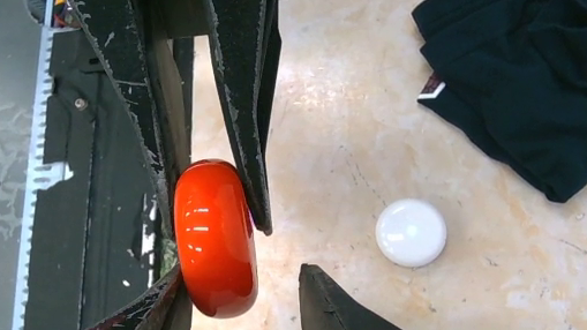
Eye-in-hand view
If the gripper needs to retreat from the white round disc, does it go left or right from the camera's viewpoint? left
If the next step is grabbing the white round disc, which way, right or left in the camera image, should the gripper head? right
